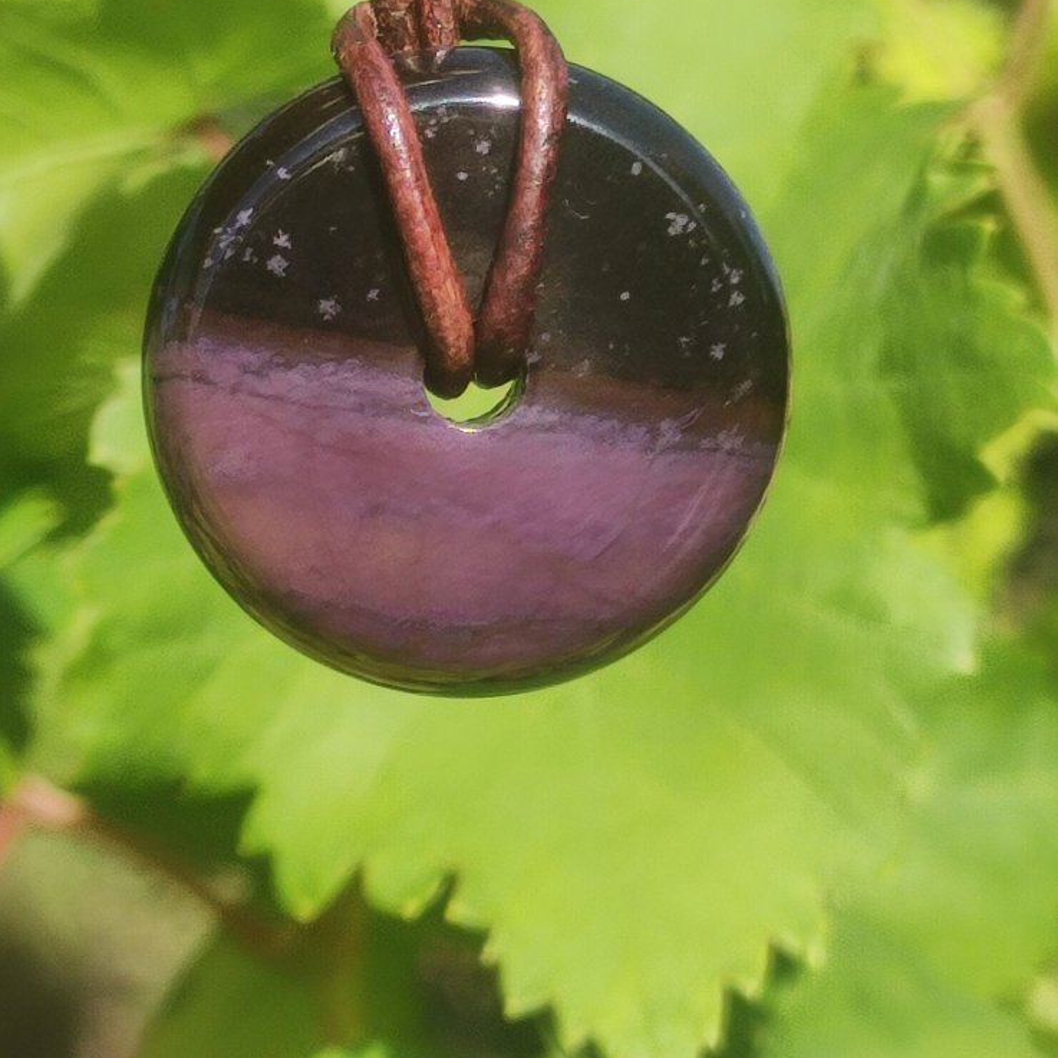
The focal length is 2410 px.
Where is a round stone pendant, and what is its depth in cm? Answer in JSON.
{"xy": [508, 483], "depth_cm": 12.3}
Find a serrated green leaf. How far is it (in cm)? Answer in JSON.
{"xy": [118, 83], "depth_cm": 16.6}
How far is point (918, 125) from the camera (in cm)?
17.5
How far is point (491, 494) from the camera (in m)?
0.12
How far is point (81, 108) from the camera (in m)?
0.17
